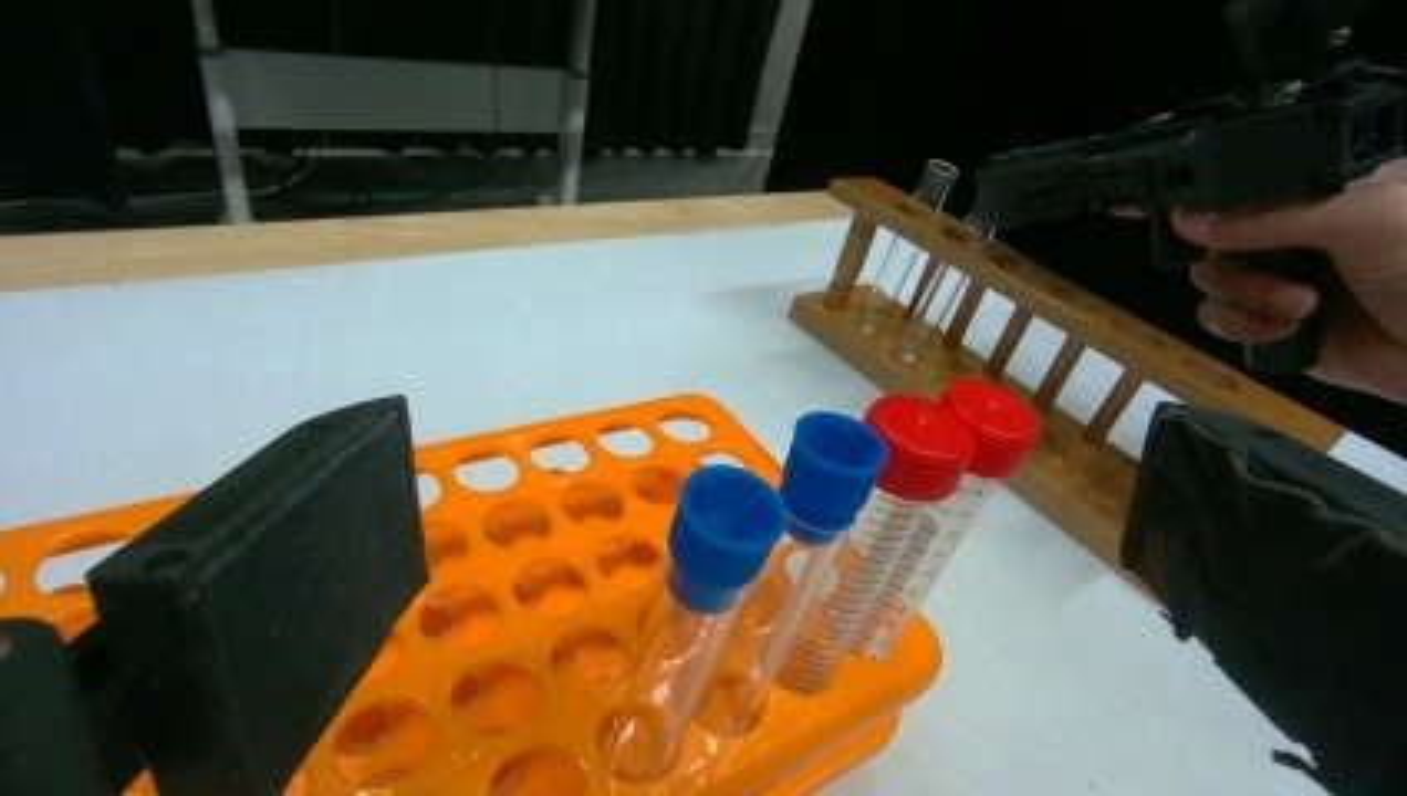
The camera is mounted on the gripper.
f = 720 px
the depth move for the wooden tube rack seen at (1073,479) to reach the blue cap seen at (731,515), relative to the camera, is closer
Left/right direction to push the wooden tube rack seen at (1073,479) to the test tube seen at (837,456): left.
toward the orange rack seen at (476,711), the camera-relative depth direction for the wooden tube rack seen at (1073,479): closer
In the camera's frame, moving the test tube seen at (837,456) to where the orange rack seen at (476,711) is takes 7.2 centimetres left, 5.7 centimetres down and 3.1 centimetres forward.
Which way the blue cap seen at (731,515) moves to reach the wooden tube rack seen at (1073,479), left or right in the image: right.
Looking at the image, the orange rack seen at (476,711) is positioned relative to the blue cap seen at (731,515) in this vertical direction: down.
